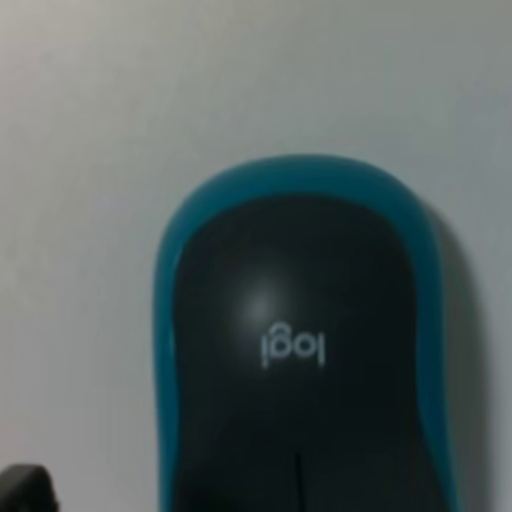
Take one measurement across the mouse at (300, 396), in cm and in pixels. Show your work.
Physical size ≈ 5.0 cm
Endpoints: (157, 402), (445, 391)
Apparent size = √((445 − 157)² + (402 − 391)²) = 288 px
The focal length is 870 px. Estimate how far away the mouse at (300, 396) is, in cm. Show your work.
Distance from the camera = focal length × physical size ÷ apparent size = 870 × 5.0 ÷ 288 = 15.1 cm
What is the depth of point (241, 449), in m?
0.143
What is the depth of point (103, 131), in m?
0.177
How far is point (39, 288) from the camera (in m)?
0.180
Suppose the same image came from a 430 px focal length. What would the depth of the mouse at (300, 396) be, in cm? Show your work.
Distance from the camera = focal length × physical size ÷ apparent size = 430 × 5.0 ÷ 288 = 7.5 cm
